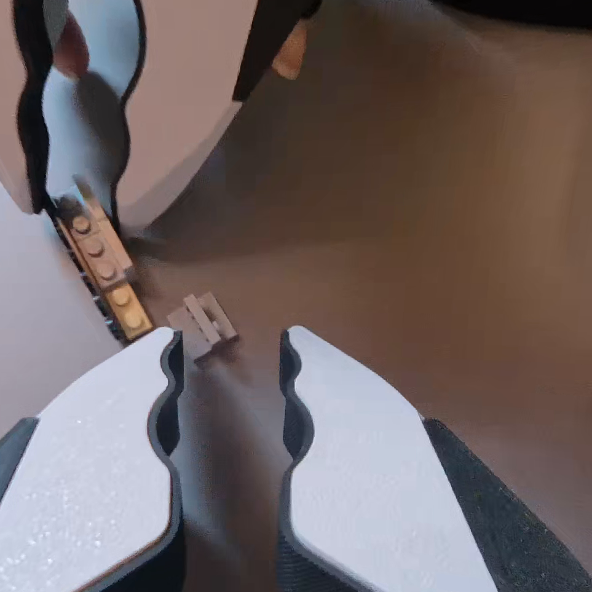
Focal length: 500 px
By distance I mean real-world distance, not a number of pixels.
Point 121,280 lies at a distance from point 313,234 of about 6.4 centimetres.
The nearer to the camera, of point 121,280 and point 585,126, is point 121,280.
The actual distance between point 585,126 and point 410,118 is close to 6.5 centimetres.
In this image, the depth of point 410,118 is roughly 19.0 centimetres.
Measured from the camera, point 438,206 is 18.3 centimetres away.
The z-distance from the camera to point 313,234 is 17.1 centimetres.
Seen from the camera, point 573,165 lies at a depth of 19.8 centimetres.
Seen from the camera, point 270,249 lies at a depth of 16.6 centimetres.
